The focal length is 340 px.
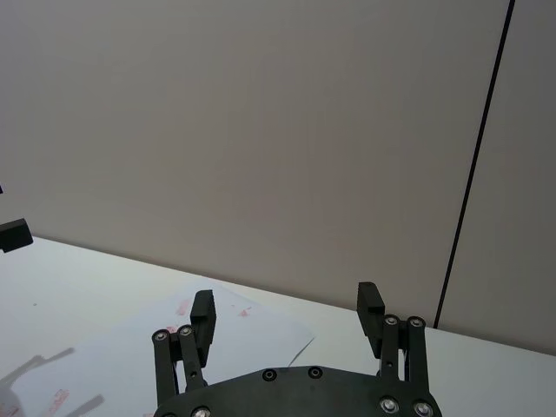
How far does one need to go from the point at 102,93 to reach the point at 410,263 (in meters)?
0.50

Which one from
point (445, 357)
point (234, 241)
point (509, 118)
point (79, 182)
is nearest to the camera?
point (509, 118)

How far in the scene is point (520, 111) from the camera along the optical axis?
1.195ft

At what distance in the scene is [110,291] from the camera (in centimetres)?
48.2

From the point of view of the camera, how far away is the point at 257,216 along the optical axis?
48.7cm

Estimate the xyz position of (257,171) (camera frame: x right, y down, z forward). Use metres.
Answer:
(-0.030, -0.051, 0.468)

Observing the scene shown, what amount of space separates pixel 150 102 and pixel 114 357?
0.34 meters

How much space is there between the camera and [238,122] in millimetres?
456

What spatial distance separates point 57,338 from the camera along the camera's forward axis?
396mm

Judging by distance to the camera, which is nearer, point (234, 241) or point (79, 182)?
point (234, 241)

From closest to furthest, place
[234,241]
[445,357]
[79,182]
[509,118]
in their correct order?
[509,118], [445,357], [234,241], [79,182]

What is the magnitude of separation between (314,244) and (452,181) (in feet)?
0.63

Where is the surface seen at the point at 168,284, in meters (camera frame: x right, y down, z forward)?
(-0.165, 0.113, 0.506)

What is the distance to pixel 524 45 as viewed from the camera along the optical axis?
0.34 meters

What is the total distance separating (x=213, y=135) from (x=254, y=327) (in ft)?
0.86

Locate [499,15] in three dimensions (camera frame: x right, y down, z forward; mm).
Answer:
(219, -193, 337)

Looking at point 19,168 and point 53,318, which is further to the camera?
point 19,168

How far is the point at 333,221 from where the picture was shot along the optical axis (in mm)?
459

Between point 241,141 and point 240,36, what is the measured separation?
0.427ft

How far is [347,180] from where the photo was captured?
43.7cm

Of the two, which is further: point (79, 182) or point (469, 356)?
point (79, 182)

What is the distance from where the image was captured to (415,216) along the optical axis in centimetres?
42.7

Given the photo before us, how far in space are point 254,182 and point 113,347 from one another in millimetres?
265
